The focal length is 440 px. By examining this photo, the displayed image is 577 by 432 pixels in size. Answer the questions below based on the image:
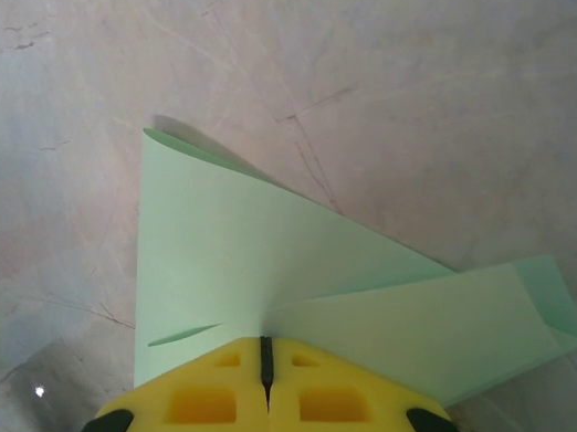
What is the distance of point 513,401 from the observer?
0.069 meters

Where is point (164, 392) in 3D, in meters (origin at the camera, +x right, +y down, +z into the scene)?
(-0.020, 0.028, 0.068)

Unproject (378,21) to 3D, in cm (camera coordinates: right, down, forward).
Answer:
(1.2, -2.6, 5.8)

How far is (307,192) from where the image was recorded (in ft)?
0.245

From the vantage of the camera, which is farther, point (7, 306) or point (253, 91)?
point (7, 306)

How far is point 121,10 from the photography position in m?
0.082

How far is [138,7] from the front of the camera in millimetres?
80

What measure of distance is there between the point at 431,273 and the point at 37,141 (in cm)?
11.0

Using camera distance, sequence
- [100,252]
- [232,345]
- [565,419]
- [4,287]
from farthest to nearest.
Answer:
1. [4,287]
2. [100,252]
3. [232,345]
4. [565,419]

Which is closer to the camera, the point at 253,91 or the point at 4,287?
the point at 253,91

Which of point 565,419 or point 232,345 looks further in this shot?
point 232,345

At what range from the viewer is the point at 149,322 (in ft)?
0.375

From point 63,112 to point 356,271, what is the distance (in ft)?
0.273

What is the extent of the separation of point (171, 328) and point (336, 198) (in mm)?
60

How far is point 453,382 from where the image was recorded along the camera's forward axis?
71mm

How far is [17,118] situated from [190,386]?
0.097 meters

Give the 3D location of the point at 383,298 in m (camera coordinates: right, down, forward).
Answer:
(0.015, 0.013, 0.072)

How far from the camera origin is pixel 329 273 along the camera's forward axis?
0.076 m

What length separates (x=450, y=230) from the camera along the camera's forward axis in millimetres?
64

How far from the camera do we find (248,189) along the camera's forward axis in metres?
0.080

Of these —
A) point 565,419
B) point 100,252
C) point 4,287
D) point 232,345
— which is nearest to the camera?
point 565,419

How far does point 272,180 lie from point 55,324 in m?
0.122

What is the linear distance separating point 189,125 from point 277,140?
0.068 ft
